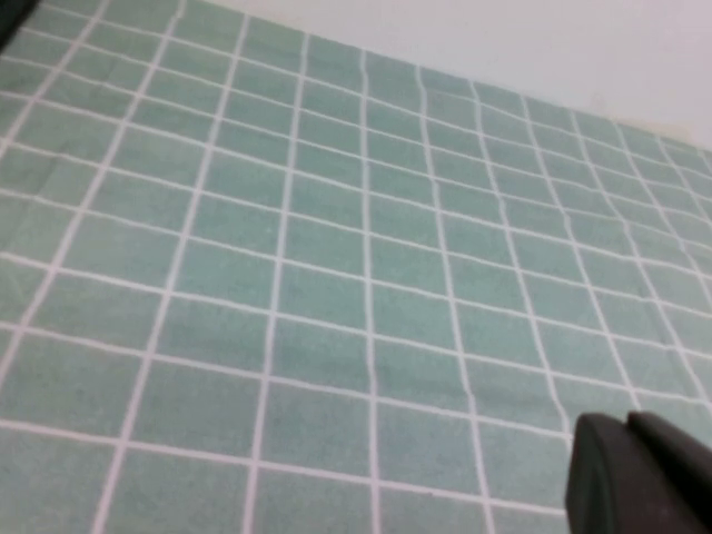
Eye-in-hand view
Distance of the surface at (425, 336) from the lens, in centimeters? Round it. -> 30cm.
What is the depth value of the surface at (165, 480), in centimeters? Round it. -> 22cm.
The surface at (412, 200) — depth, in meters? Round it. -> 0.37m.
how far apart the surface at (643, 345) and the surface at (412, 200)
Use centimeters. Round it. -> 14cm.
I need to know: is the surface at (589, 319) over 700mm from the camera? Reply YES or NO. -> NO.
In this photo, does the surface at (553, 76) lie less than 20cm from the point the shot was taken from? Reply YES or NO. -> NO.
